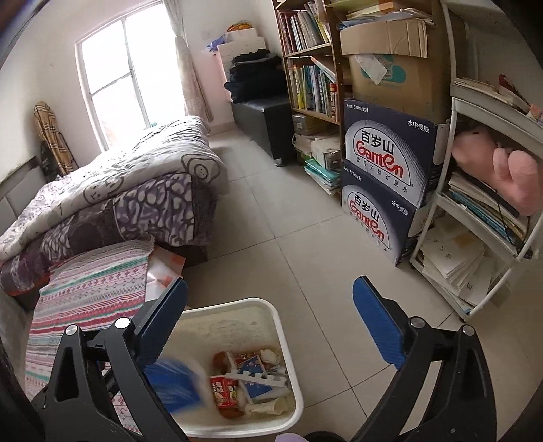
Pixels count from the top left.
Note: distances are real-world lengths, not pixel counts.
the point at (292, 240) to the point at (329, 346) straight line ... 0.42 m
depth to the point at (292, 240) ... 0.79 m
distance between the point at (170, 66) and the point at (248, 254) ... 2.43 m
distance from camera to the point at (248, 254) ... 0.77 m
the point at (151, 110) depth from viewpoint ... 1.99 m
